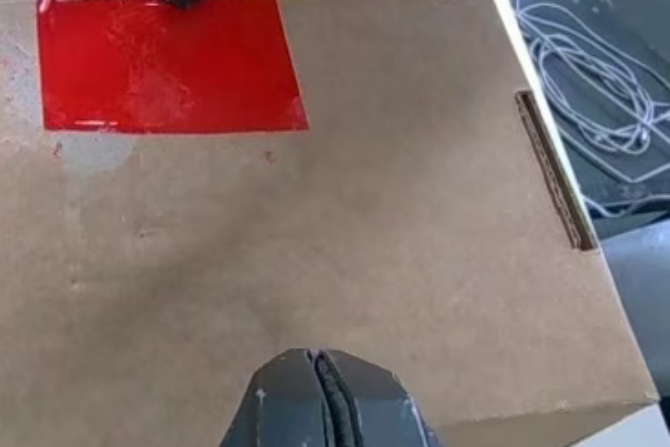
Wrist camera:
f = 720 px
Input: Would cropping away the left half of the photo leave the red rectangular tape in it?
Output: No
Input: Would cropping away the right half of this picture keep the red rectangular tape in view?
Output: Yes
